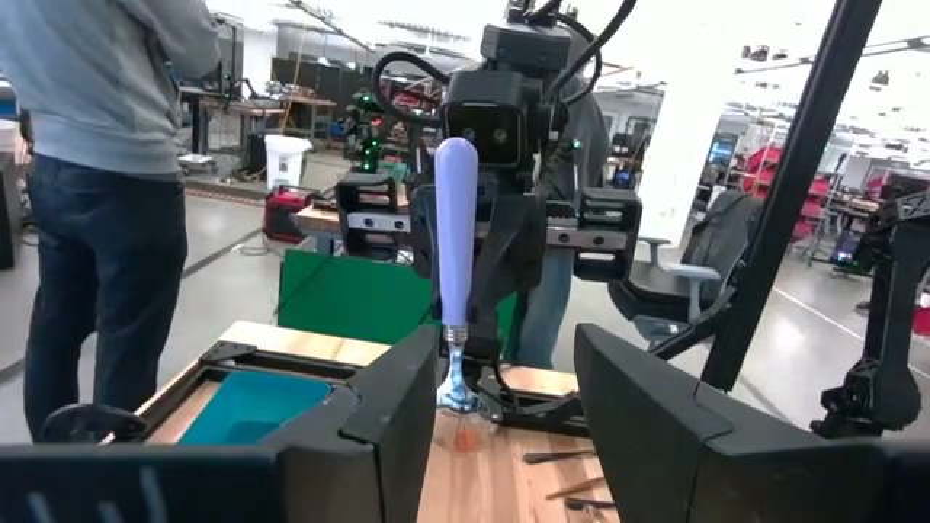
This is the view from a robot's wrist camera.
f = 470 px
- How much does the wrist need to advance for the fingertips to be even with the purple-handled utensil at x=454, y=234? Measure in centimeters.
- 11.2 cm.
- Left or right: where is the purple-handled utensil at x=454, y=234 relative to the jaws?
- Left.
